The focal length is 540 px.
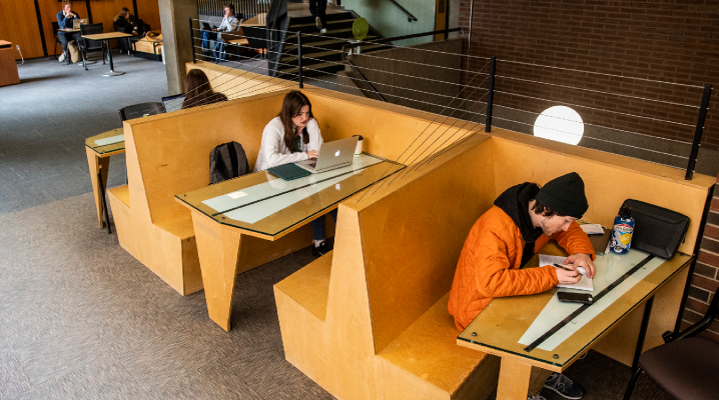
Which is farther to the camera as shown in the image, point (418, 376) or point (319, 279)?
point (319, 279)

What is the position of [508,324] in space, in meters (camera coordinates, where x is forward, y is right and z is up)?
(2.11, 0.59, -0.49)

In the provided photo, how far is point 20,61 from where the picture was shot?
39.3 feet

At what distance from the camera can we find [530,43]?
7226mm

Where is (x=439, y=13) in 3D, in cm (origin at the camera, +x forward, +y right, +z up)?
(897, 133, 310)

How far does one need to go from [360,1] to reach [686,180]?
317 inches

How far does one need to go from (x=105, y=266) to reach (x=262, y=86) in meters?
2.04

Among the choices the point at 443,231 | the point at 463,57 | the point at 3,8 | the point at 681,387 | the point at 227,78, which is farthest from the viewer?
the point at 3,8

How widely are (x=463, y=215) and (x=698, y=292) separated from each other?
125 centimetres

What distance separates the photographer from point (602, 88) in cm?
680

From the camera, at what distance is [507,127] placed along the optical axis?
7687 millimetres

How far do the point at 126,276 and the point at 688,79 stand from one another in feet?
19.8

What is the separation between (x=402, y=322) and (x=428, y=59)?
5474 mm

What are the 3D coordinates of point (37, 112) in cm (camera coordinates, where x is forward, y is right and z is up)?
(809, -474, 129)

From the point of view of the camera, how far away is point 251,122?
4287mm

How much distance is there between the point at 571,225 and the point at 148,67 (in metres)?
10.7

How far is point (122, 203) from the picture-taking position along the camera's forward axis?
4.03 meters

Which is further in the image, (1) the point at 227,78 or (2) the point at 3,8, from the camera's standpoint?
(2) the point at 3,8

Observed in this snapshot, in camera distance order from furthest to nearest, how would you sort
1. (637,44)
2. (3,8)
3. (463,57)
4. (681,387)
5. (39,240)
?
(3,8)
(463,57)
(637,44)
(39,240)
(681,387)

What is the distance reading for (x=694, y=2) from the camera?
577 cm

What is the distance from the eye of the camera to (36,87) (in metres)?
9.70

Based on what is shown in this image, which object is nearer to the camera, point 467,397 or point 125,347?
point 467,397

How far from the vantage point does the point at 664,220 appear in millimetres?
2639
